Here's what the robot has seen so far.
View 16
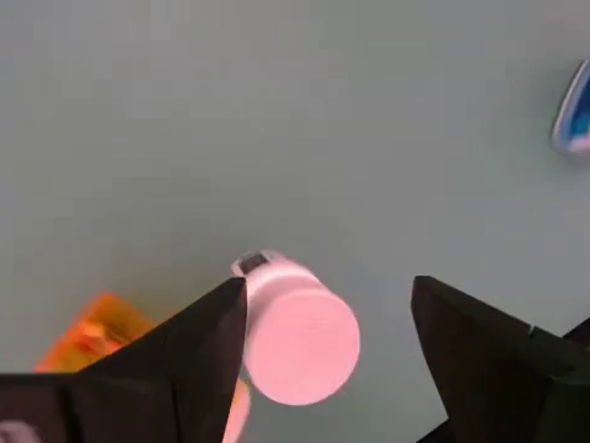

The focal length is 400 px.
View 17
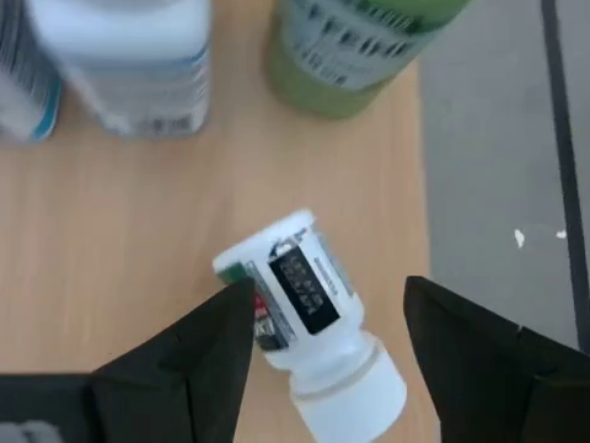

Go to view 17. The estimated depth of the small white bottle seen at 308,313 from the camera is 11.3 cm.
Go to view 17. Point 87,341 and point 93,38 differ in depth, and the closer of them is point 93,38.
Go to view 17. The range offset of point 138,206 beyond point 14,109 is 2.9 cm.
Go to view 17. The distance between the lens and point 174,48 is 8.2 cm.
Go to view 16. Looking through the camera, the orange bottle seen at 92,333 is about 15.7 cm away.
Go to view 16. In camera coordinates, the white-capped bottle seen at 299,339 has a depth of 11.4 cm.
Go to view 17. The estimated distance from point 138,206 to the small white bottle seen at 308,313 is 7.0 cm.
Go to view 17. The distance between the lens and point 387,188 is 15.7 cm.
